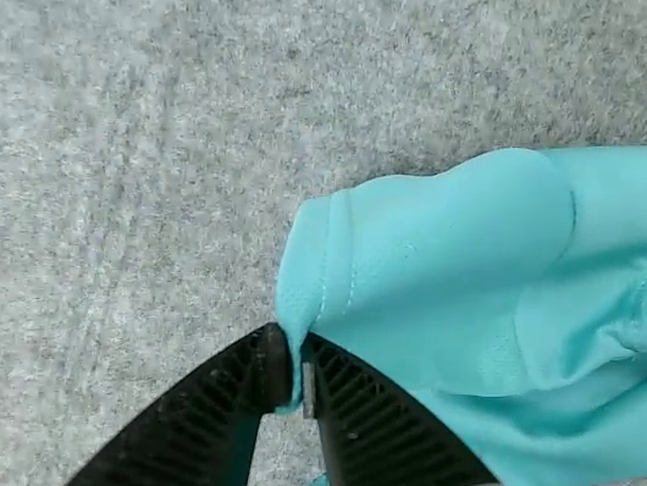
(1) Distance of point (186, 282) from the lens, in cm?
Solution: Roughly 21.2 cm.
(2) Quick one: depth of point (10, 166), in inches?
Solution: Roughly 8.0 in.
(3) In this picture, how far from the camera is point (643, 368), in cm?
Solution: Roughly 18.0 cm.
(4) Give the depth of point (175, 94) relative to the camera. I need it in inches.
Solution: Roughly 7.9 in.
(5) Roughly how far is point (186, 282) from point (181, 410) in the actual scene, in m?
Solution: Roughly 0.116 m.
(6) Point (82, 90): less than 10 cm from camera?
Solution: No.
